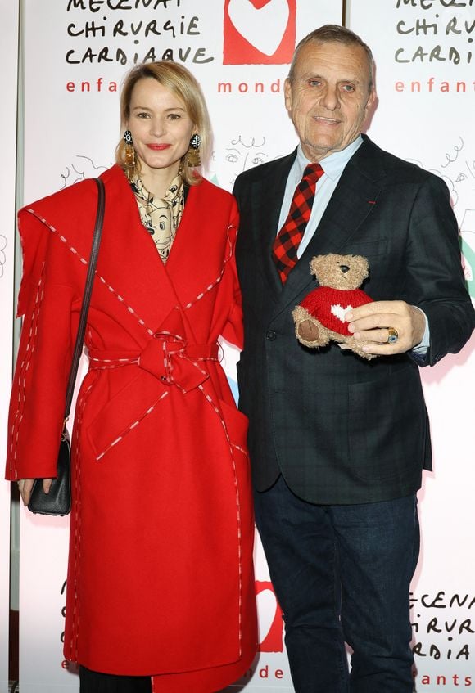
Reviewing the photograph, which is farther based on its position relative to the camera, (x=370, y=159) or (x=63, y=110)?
(x=63, y=110)

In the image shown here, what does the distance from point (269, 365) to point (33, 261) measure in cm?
68

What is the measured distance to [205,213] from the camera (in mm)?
2164

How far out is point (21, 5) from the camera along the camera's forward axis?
2857 mm

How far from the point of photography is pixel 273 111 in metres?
2.87

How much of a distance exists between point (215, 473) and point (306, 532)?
35cm

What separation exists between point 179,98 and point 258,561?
1733mm

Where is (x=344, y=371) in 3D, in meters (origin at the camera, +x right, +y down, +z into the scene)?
(0.28, 0.06, 2.07)

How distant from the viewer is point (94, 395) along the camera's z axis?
2074 millimetres

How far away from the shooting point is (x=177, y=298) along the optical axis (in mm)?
2047

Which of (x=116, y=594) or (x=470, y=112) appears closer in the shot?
(x=116, y=594)

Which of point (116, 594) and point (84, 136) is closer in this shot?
point (116, 594)

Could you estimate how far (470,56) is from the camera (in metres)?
2.80

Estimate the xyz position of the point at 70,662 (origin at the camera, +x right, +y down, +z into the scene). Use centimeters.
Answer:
(-62, 118, 301)

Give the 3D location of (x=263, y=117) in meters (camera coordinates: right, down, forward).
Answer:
(0.09, -0.82, 2.87)

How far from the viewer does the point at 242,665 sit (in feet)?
7.13

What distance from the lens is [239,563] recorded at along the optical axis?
2113mm

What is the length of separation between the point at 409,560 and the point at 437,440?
2.75ft

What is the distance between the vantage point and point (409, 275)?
2070 mm

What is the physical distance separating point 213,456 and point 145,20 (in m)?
1.65

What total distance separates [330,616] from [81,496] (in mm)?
809
